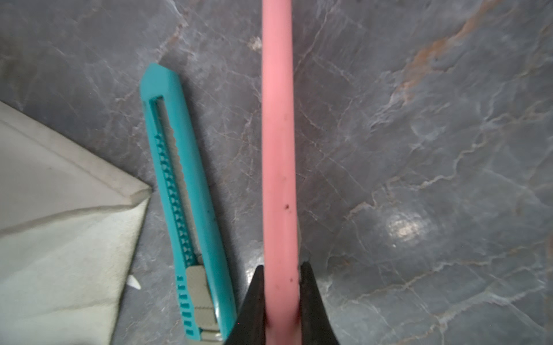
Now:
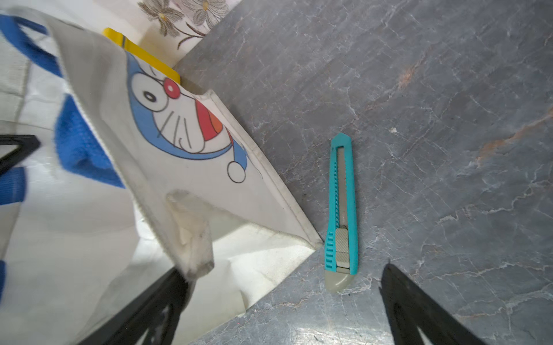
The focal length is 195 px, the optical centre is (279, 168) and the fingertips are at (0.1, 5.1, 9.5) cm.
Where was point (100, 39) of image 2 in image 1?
out of view
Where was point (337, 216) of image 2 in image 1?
[186, 242]
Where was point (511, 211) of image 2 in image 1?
[452, 179]
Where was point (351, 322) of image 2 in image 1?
out of view
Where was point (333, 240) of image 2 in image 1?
[185, 289]
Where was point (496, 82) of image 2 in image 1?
out of view
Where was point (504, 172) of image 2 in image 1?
[445, 109]
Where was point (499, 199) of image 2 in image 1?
[437, 160]
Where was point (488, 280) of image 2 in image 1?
[419, 291]
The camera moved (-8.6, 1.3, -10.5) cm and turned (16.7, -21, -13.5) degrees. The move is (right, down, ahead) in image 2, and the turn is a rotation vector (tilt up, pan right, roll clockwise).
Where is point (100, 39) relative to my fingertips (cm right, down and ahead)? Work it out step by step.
Match in image 1: out of view, so can't triangulate
Depth by eye ≈ 11.8 cm
Right of the camera ≈ -10.9 cm
Down from the camera ≈ -7.3 cm
From the fingertips = (right, down, depth) - fingertips = (-10.9, -7.3, 11.8) - (0.1, 5.1, 9.5) = (-11.0, -12.4, 2.3) cm
Between the fingers? no
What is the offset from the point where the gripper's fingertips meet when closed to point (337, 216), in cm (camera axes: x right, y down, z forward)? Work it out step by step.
Match in image 1: (186, 242)
Lens distortion: small
With the camera's turn undone = (186, 242) rotated by (-16.7, 21, 13.5) degrees = (235, 285)
Shift in x = 235 - 337 = -102 px
Pixels from centre = 235 - 279 = -44 px
Depth = (focal length * move right - pixels from centre * move ahead) / shift = (195 * (-8.6) - (-44) * (-10.5)) / (-102) = (-1677 - 462) / (-102) = -2139 / (-102) = 21.0 cm
Right of the camera ≈ 6.2 cm
Down from the camera ≈ 4.9 cm
From the fingertips = (right, down, depth) - fingertips = (6.2, 4.9, 21.0) - (0.1, 5.1, 9.5) = (6.1, -0.2, 11.5) cm
Between the fingers? no
